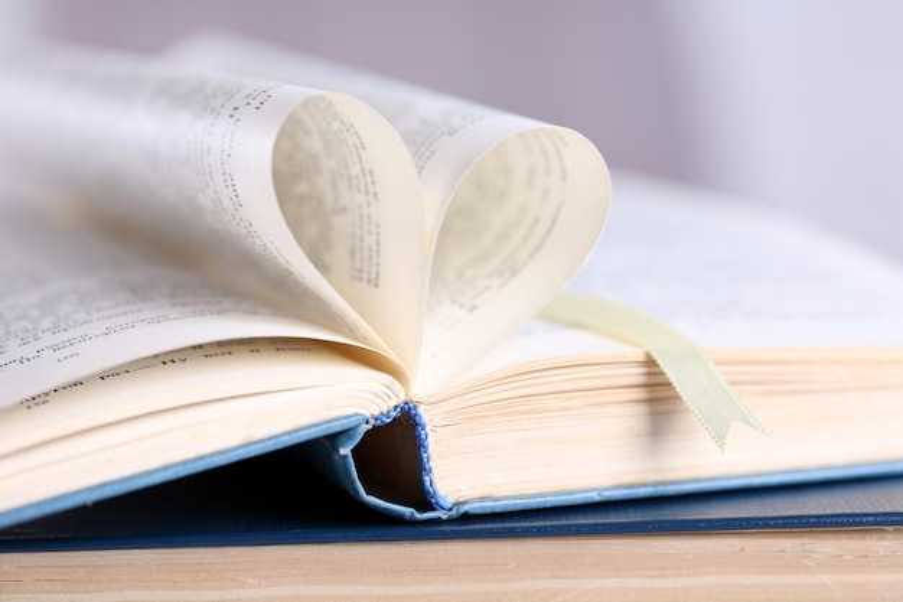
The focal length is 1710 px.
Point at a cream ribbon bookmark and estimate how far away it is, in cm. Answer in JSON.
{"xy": [665, 355], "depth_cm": 31.3}
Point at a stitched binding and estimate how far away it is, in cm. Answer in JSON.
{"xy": [420, 449], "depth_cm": 29.4}
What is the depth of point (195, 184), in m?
0.329
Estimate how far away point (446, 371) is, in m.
0.302
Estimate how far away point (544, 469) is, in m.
0.304
